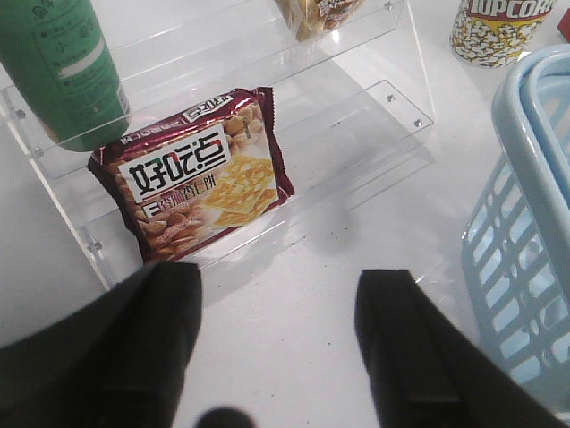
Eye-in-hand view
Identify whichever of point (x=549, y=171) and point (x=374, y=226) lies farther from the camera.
Point (x=374, y=226)
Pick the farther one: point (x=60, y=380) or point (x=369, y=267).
Point (x=369, y=267)
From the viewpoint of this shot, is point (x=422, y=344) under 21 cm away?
Yes
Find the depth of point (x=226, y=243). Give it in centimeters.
41.4 cm
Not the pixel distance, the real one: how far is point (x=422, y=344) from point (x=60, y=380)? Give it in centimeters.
6.4 cm
